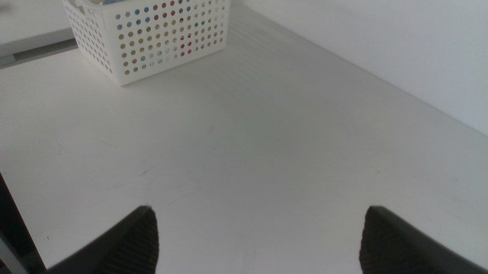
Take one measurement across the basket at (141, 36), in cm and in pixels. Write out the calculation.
Physical size ~ 27.3 cm
Edges: (77, 42), (226, 42)
Size in pixels = 226 - 77 = 149 px
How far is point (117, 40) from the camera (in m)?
0.525
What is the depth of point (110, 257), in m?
0.082
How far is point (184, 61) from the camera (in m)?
0.651
